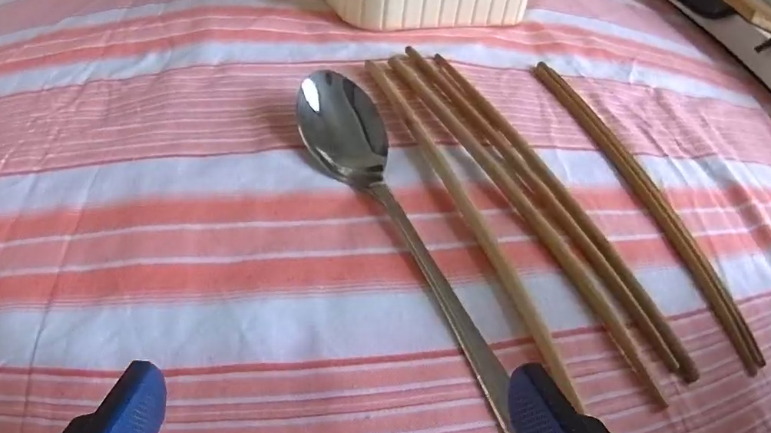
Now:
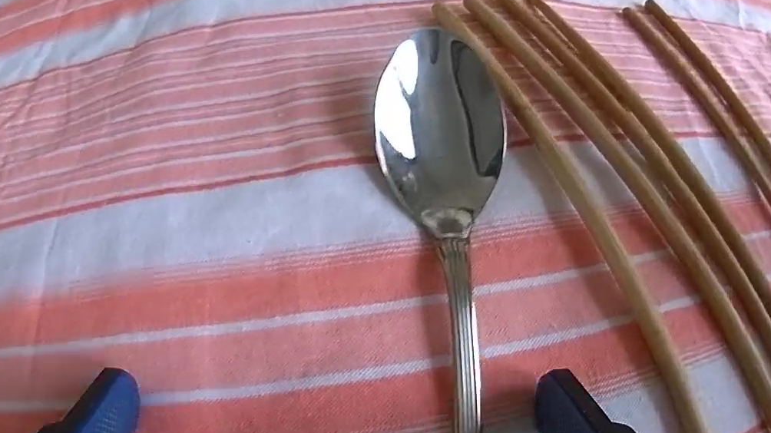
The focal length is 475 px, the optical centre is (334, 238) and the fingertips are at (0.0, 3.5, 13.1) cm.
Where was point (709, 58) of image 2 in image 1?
[587, 102]
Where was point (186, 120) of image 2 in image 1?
[193, 118]
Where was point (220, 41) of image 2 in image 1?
[220, 75]
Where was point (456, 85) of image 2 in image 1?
[351, 106]
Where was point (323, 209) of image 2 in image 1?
[275, 171]
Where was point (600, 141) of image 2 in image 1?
[469, 146]
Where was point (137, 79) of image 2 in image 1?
[161, 91]
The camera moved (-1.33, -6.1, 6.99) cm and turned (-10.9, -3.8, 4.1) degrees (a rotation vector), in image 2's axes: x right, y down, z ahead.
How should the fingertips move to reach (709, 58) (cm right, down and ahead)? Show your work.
Match in image 1: (587, 102)
Lens distortion: too large to triangulate
Depth ≈ 17.1 cm
Right of the camera ≈ 19.0 cm
Down from the camera ≈ -9.1 cm
Offset = (right, down, depth) - fingertips = (19.0, -9.1, 17.1) - (0.0, 3.5, 13.1) = (19.0, -12.6, 4.0) cm
Is that point where the fingertips would close? no
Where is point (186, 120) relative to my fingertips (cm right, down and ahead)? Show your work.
Match in image 1: (193, 118)
Lens distortion: small
Corrected for the turn = (193, 118) rotated by (10.9, 3.8, -4.1) degrees = (207, 29)
Disparity in y = 29 - 120 = -91 px
Pixels from centre = 29 - 238 = -209 px
Depth = (focal length · move down - pixels from centre · move ahead) / disparity = (475 · (-6.1) - (-209) · 6.99) / (-91) = (-2897.5 - (-1460.91)) / (-91) = -1436.59 / (-91) = 15.8 cm
Right of the camera ≈ -5.2 cm
Down from the camera ≈ -4.2 cm
Offset = (right, down, depth) - fingertips = (-5.2, -4.2, 15.8) - (0.0, 3.5, 13.1) = (-5.2, -7.7, 2.7) cm
Is that point where the fingertips would close? no
